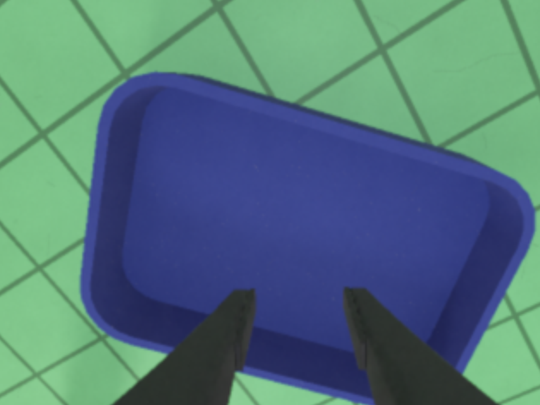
Operator: How far do you reckon point (64, 12) is from the tray at (288, 229)?
Robot: My estimate is 5.6 inches.
Operator: How far away does the tray at (288, 229) sit from the point where this was shot?
Robot: It's 8.3 inches away.
Operator: Checking: how far is point (170, 193) from my camera right now?
Robot: 8.3 inches or so.
Operator: I wonder if point (54, 361) is further away from the camera than point (328, 150). Yes or no?
Robot: Yes
Operator: From point (54, 361), how far is point (328, 150)?
Robot: Straight line: 8.1 inches.
